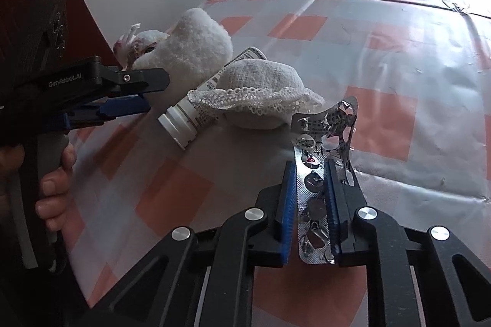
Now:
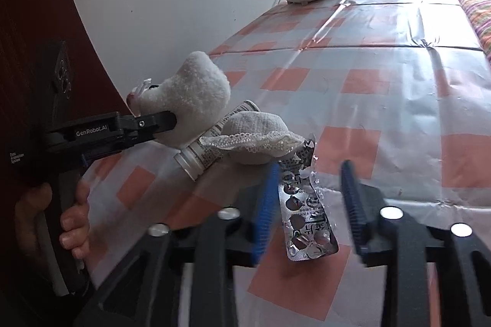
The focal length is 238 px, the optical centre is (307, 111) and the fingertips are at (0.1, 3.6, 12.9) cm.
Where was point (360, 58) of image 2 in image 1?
[386, 12]
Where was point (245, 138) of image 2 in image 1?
[249, 95]
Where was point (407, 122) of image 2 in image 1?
[447, 92]
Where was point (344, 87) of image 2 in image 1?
[369, 42]
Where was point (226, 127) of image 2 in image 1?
[223, 78]
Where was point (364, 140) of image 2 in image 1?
[397, 109]
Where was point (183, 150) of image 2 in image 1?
[169, 109]
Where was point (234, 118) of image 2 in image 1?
[234, 67]
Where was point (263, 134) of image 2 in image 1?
[273, 90]
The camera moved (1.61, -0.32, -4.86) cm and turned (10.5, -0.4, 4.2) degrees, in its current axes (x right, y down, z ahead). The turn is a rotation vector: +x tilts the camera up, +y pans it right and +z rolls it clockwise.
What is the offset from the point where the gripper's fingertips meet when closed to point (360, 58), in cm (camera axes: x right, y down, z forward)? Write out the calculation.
Match in image 1: (386, 12)
Lens distortion: too large to triangulate
Estimated depth ≈ 33.0 cm
Right of the camera ≈ 7.5 cm
Down from the camera ≈ -7.6 cm
Offset = (right, down, depth) − fingertips = (7.5, -7.6, 33.0) − (0.1, 3.6, 12.9) = (7.4, -11.2, 20.1) cm
Between the fingers? no
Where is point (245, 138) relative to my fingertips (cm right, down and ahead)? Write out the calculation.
Match in image 1: (249, 95)
Lens distortion: small
Corrected for the turn = (249, 95) rotated by (-10.5, 0.4, -4.2) degrees = (251, 143)
Shift in x = 251 − 245 = 6 px, too small to triangulate
Estimated depth ≈ 17.7 cm
Right of the camera ≈ -4.8 cm
Down from the camera ≈ 2.1 cm
Offset = (right, down, depth) − fingertips = (-4.8, 2.1, 17.7) − (0.1, 3.6, 12.9) = (-4.9, -1.5, 4.8) cm
Between the fingers? no
